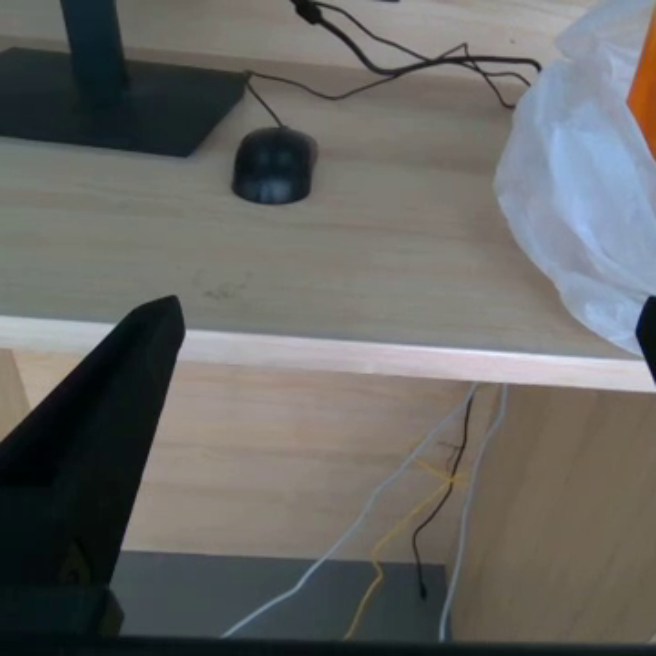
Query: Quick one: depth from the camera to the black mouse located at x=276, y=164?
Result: I'd estimate 36.9 cm.
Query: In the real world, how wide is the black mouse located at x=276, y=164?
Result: 5.0 cm wide.
